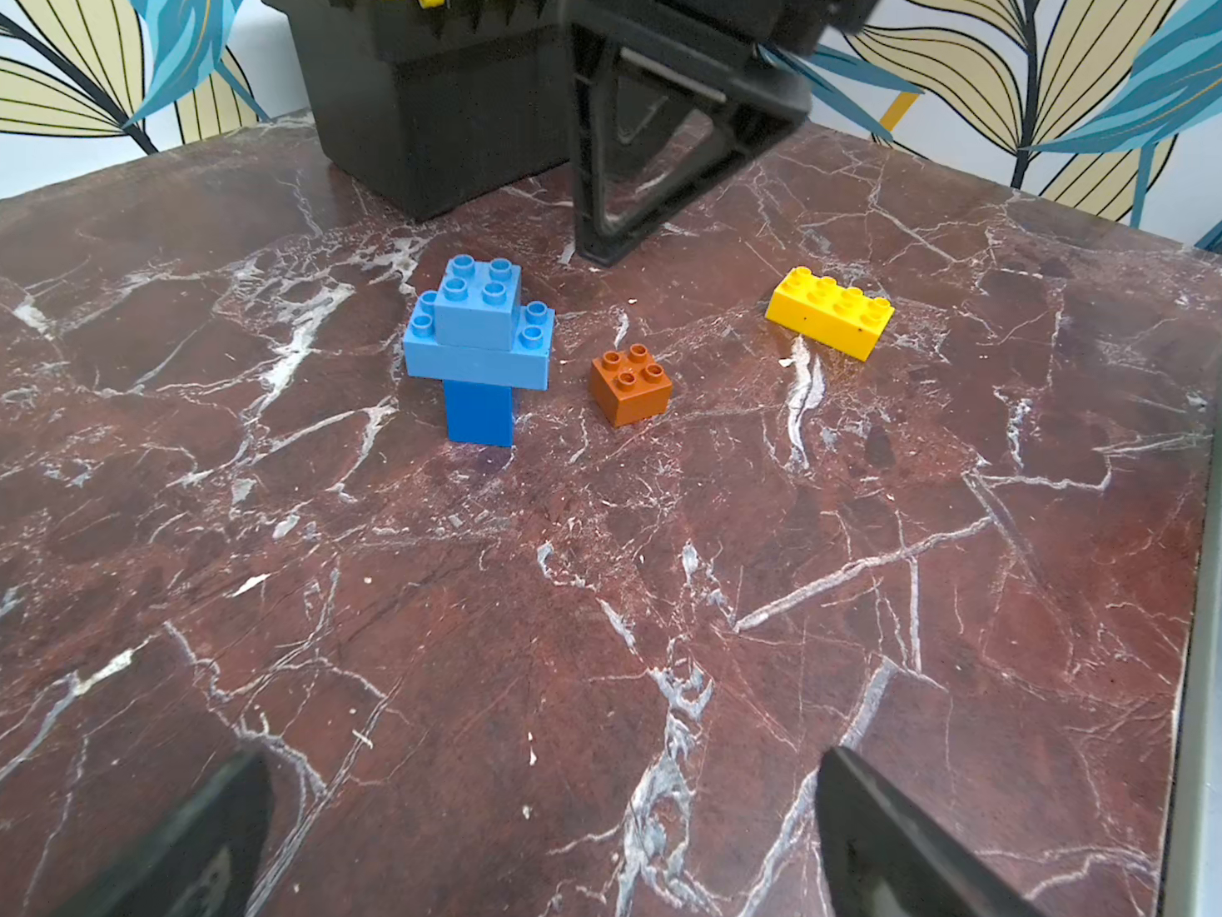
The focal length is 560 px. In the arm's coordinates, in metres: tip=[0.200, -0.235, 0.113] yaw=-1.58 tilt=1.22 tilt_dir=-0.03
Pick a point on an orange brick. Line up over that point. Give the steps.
Orange brick: pixel (631, 383)
Going straight down, the gripper lands at: (520, 875)
Offset right in the image ≈ 0.052 m
Offset up in the image ≈ 0.187 m
Image right, in the arm's axes = (cos(yaw), sin(yaw)) = (cos(-1.58), sin(-1.58)) = (-0.009, -1.000)
Image up, in the arm's axes = (-sin(yaw), cos(yaw)) = (1.000, -0.009)
Move = offset right × image right + offset up × image up = 0.052 × (-0.009, -1.000) + 0.187 × (1.000, -0.009) = (0.187, -0.054) m
Target = tip + move = (0.200, -0.235) + (0.187, -0.054) = (0.387, -0.289) m
Distance to move = √(0.187² + (-0.054)²) = 0.195 m
Lined up to begin with (within 0.02 m)? 0.195 ≥ 0.02, so no
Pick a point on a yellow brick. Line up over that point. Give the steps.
Yellow brick: pixel (828, 311)
Going straight down, the gripper lands at: (520, 875)
Offset right in the image ≈ 0.179 m
Offset up in the image ≈ 0.255 m
Image right, in the arm's axes = (cos(yaw), sin(yaw)) = (cos(-1.58), sin(-1.58)) = (-0.009, -1.000)
Image up, in the arm's axes = (-sin(yaw), cos(yaw)) = (1.000, -0.009)
Move = offset right × image right + offset up × image up = 0.179 × (-0.009, -1.000) + 0.255 × (1.000, -0.009) = (0.253, -0.181) m
Target = tip + move = (0.200, -0.235) + (0.253, -0.181) = (0.453, -0.416) m
Distance to move = √(0.253² + (-0.181)²) = 0.311 m
Lined up to begin with (within 0.02 m)? 0.311 ≥ 0.02, so no
